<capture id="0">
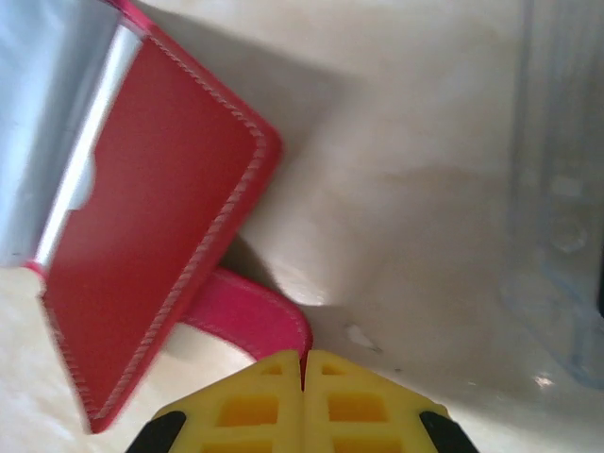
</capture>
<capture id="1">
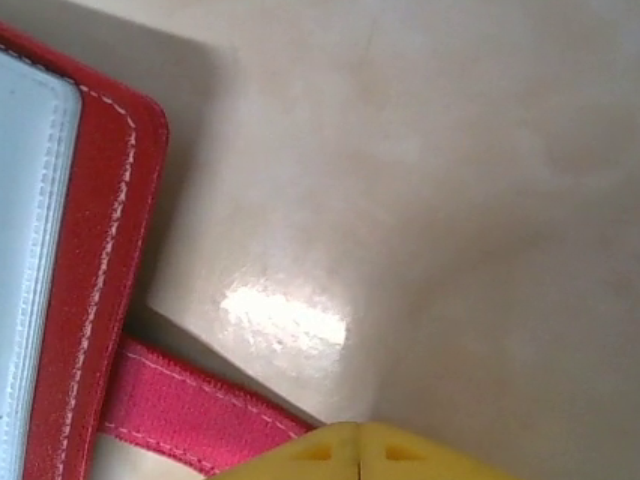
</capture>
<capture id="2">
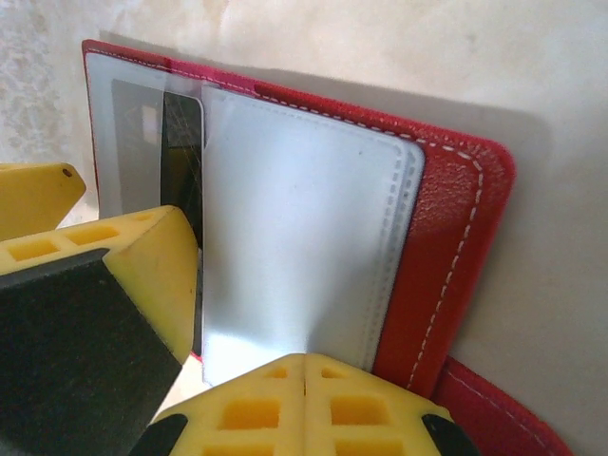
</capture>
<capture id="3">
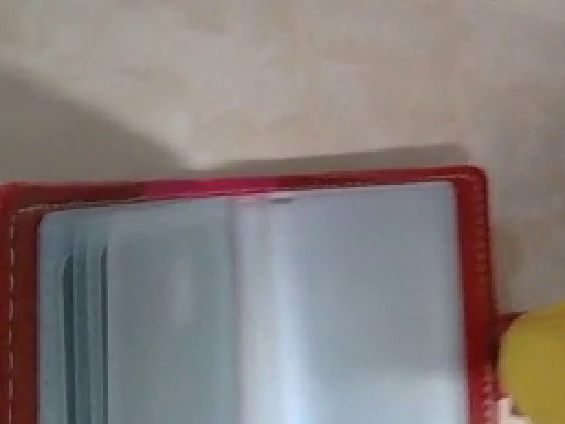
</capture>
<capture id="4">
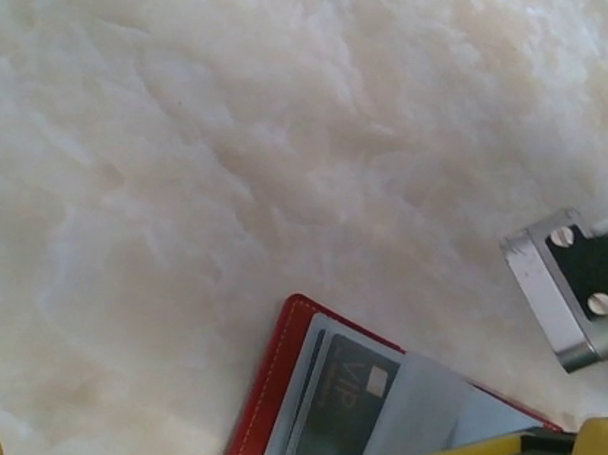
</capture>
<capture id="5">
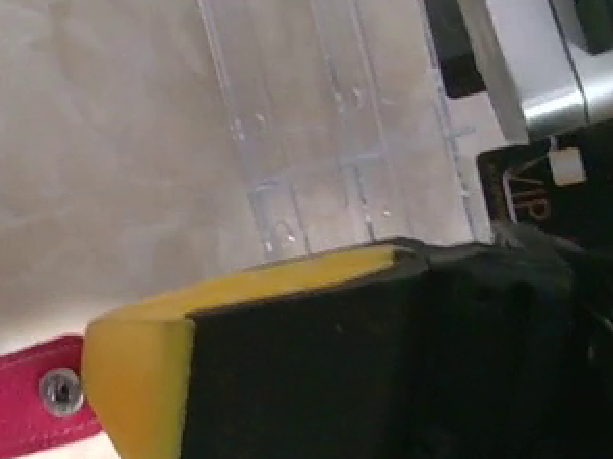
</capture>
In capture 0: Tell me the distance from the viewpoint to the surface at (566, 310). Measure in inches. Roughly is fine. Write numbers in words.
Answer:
Three inches
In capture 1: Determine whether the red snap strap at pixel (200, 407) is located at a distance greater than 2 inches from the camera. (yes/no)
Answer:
Yes
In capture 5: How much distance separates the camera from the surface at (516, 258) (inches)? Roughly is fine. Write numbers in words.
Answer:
Five inches
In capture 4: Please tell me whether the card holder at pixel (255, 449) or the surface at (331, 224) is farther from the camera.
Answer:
The surface at (331, 224)
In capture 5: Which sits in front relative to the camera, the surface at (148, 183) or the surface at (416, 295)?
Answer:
The surface at (416, 295)
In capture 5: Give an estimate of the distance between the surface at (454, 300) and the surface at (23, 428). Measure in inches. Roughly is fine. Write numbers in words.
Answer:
Four inches
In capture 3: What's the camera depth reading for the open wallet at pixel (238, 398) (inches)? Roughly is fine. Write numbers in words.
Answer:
Seven inches
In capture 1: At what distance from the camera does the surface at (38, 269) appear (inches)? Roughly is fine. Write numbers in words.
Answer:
Four inches
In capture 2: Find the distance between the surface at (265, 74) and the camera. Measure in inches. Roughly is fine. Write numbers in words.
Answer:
Four inches
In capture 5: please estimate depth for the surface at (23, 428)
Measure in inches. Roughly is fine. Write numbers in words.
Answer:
Seven inches
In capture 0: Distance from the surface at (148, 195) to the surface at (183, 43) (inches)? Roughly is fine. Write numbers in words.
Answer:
Two inches
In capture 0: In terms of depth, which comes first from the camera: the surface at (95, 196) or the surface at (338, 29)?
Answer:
The surface at (338, 29)
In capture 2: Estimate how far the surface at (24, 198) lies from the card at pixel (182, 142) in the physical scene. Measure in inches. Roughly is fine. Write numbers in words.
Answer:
Four inches
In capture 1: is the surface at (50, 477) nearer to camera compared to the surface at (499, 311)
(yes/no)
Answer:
No
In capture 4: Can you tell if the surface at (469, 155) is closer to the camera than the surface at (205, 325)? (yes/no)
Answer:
No
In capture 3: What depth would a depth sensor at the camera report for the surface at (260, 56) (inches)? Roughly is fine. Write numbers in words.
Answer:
Seven inches
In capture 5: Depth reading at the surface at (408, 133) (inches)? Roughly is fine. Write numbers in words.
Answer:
Twelve inches
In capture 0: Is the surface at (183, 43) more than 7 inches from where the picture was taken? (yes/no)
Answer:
No
